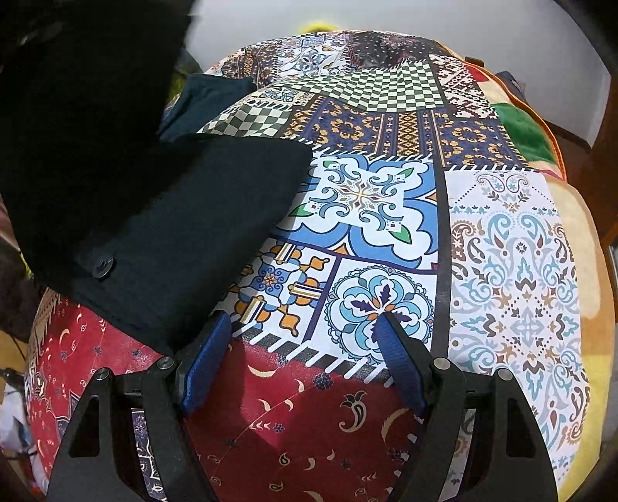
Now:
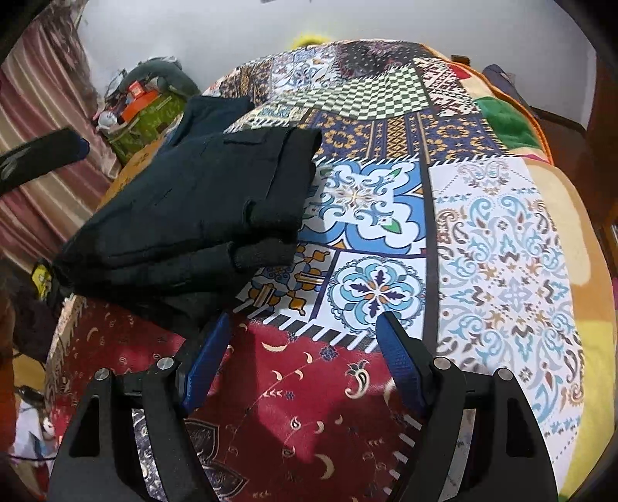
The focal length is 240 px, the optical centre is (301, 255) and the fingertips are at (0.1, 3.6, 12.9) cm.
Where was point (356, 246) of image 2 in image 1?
[360, 253]
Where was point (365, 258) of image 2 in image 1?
[370, 268]
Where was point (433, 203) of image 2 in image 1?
[449, 212]
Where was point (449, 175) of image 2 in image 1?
[467, 183]
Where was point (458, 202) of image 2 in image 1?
[475, 214]
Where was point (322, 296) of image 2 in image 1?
[318, 314]
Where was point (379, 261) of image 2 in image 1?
[385, 272]
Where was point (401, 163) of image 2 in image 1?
[413, 163]
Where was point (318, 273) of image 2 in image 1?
[315, 285]
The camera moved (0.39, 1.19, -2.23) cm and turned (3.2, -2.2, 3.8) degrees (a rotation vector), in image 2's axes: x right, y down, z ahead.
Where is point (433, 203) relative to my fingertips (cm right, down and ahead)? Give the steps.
Same point in image 1: (449, 212)
Lens distortion: too large to triangulate
Estimated depth: about 16.7 cm
Right of the camera: about 10.5 cm
Down from the camera: about -4.2 cm
From the fingertips = (right, down, depth) - fingertips = (10.5, -4.2, 16.7) - (0.1, 3.6, 12.9) = (10.4, -7.8, 3.8) cm
Would the fingertips close on that exact spot? no
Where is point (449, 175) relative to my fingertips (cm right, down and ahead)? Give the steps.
Same point in image 1: (467, 183)
Lens distortion: too large to triangulate
Estimated depth: about 17.0 cm
Right of the camera: about 12.8 cm
Down from the camera: about -6.9 cm
From the fingertips = (right, down, depth) - fingertips = (12.8, -6.9, 17.0) - (0.1, 3.6, 12.9) = (12.7, -10.5, 4.1) cm
Would the fingertips close on that exact spot? no
